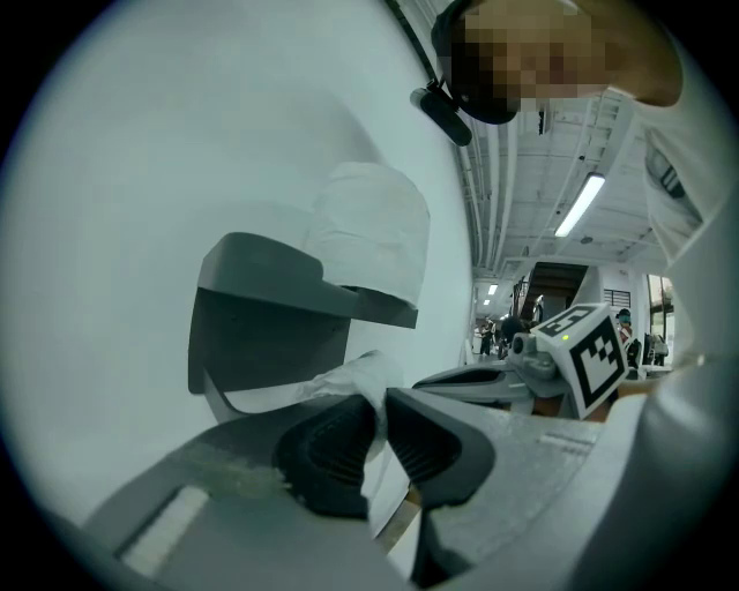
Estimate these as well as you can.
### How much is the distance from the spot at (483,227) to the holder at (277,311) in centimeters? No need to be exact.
294 cm

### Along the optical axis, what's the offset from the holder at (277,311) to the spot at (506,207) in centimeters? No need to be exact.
149 cm

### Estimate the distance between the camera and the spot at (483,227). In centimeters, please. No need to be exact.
225 cm

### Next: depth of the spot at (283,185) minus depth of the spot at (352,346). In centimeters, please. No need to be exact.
-11 cm

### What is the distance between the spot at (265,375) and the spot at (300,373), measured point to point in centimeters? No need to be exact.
4 cm

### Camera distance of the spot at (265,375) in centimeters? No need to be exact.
13 cm

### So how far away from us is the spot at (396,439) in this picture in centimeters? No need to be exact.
9 cm

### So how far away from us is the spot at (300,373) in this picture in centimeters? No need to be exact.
17 cm

